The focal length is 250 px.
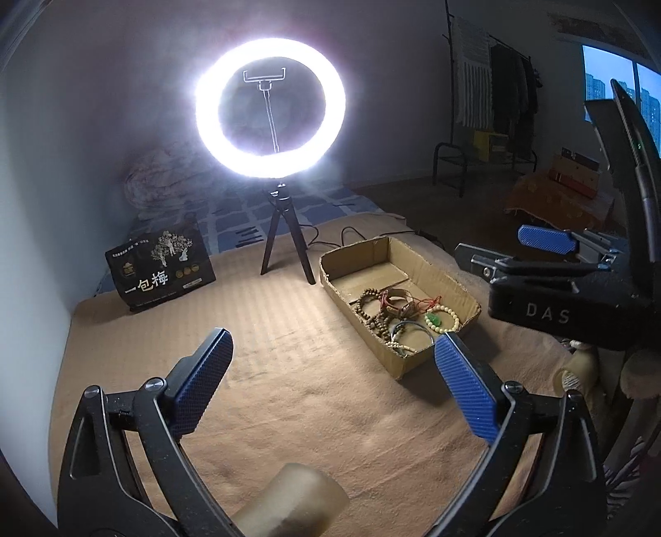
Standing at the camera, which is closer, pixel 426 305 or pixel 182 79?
pixel 426 305

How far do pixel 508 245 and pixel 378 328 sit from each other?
1.23m

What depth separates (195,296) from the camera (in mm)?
499

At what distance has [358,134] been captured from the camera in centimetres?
175.4

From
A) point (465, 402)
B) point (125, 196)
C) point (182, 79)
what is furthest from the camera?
point (182, 79)

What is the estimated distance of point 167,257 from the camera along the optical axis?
47.0 cm

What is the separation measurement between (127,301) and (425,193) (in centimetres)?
193.4

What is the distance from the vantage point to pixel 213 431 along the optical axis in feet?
0.85

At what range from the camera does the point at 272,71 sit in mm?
334

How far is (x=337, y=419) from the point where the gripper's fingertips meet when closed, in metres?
0.23

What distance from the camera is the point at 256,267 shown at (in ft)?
1.89

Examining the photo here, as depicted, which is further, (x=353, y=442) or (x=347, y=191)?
(x=347, y=191)

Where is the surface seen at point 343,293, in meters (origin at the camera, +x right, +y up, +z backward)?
(0.023, -0.062, -0.468)

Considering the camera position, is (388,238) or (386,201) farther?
(386,201)

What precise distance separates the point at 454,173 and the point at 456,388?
2.48 meters

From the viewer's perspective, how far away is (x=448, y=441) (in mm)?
232

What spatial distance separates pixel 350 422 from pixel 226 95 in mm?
529

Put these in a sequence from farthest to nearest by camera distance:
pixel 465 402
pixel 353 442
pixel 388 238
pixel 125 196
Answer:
1. pixel 125 196
2. pixel 388 238
3. pixel 353 442
4. pixel 465 402

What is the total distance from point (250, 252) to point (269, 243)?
4.89 inches

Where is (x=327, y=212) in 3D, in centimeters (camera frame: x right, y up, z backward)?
(-1.2, 15.6, -82.8)

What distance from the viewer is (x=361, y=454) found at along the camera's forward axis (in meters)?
0.24

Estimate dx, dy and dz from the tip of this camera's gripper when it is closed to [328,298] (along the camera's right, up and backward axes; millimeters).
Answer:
(-5, -37, -346)

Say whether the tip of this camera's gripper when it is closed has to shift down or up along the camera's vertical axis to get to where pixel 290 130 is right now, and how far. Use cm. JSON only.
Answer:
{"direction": "up", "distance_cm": 26.6}

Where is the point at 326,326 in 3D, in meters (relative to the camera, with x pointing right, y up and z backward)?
(-0.008, -0.112, -0.417)

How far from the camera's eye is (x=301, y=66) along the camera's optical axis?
13.50 inches

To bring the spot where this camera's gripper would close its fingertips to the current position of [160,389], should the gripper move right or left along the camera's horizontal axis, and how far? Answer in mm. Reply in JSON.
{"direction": "left", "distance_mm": 56}

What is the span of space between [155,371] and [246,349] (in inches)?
7.06
